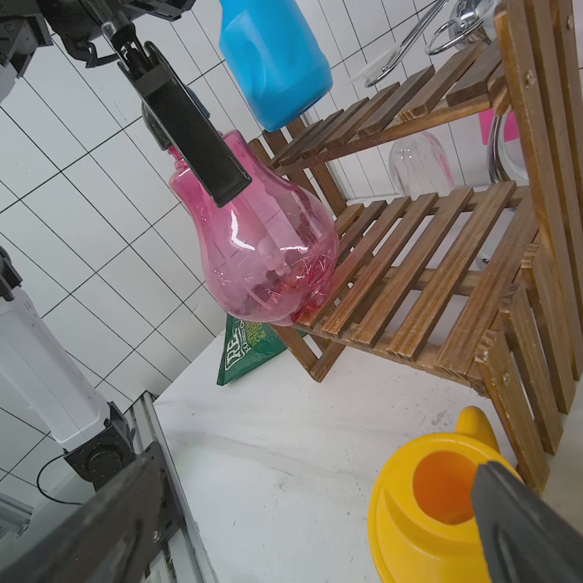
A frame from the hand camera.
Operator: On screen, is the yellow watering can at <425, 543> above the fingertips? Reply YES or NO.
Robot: NO.
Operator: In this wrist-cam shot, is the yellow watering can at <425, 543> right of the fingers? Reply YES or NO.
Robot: YES
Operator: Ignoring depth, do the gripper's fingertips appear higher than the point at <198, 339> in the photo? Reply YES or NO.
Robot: NO.
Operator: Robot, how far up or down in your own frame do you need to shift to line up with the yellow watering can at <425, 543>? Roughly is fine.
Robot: Around 10 centimetres down, I think.
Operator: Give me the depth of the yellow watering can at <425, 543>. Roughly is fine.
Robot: Roughly 18 centimetres from the viewpoint.
